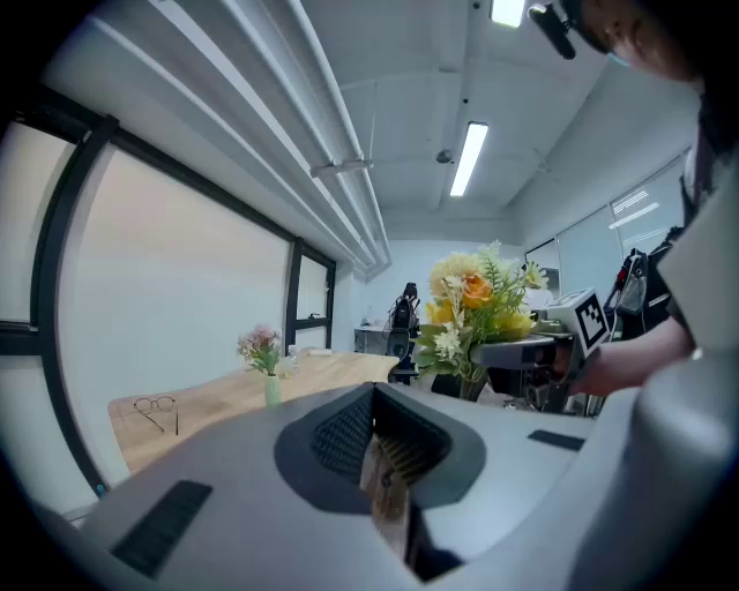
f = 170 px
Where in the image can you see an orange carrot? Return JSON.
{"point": null}

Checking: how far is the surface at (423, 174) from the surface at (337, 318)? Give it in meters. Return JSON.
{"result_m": 2.84}

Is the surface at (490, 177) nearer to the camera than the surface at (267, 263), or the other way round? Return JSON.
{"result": "surface at (267, 263)"}

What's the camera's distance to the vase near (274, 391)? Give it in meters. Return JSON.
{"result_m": 0.51}

